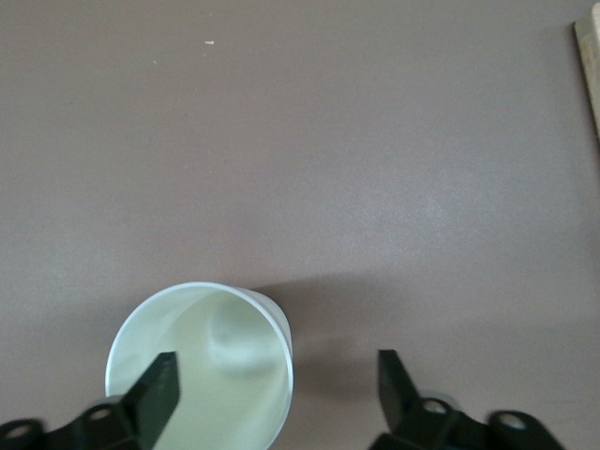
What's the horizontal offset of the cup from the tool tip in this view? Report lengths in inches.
1.3 inches left

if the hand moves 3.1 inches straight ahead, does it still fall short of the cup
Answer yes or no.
no

